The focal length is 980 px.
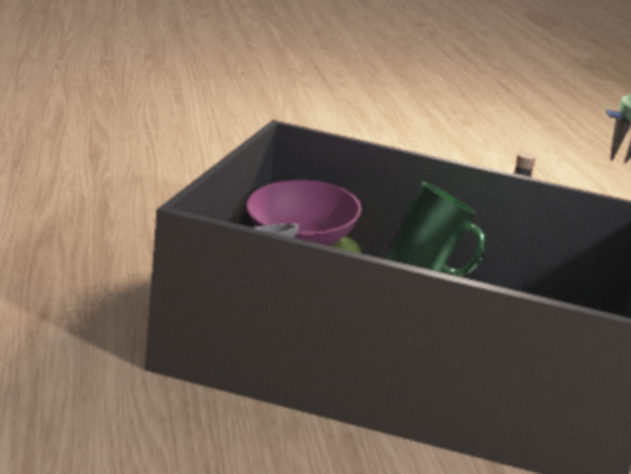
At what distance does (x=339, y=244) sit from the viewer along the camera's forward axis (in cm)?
141.3

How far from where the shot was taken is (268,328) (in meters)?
1.187

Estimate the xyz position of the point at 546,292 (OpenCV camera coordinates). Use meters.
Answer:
(0.353, 0.085, 1.482)

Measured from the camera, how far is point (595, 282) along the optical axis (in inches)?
57.18

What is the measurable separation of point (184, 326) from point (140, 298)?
0.223 meters

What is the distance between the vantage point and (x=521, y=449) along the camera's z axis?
3.765 ft

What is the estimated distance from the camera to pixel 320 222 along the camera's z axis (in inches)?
57.43

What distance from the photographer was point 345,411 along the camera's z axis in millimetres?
1200

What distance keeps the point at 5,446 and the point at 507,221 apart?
75.0 cm

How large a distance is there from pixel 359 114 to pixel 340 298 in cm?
124.7

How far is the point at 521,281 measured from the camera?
1.487 meters

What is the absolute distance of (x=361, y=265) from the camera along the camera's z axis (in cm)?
111.9

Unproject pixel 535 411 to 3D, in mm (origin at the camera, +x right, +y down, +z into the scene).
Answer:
(254, 202, 1123)

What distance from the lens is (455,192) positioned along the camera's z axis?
1.466 m

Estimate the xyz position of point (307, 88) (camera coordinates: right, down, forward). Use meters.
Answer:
(-0.019, -0.370, 2.466)
